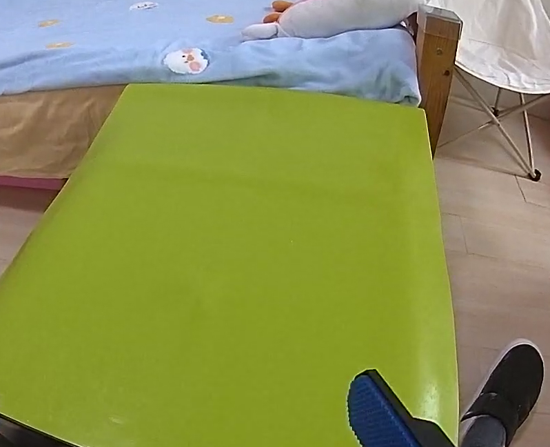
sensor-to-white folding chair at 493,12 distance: 47.7 inches
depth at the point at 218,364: 12.7 inches
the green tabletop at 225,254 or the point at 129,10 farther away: the point at 129,10
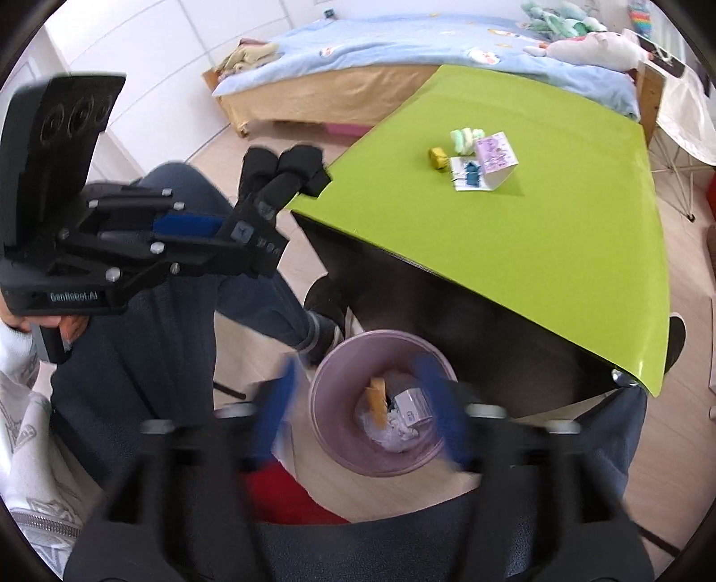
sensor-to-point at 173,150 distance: 56.4 inches
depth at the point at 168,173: 9.2 inches
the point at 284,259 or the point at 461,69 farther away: the point at 284,259
